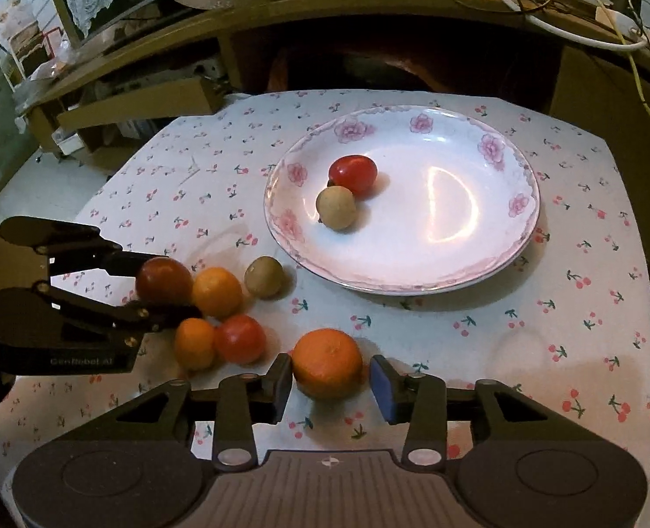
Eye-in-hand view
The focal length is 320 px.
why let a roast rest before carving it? Resting helps the meat hold on to its juices when you cut it.
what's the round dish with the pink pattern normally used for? It's normally used for serving or holding food.
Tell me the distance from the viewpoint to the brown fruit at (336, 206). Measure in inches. 8.1 in
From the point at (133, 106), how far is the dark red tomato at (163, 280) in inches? 18.4 in
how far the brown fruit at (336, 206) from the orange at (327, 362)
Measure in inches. 4.2 in
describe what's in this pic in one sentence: A black gripper is next to an orange fruit on a cherry-print tablecloth, with more small round produce nearby and a pink-flowered plate holding two pieces.
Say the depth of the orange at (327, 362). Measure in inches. 5.2 in
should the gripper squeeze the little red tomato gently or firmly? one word Gently
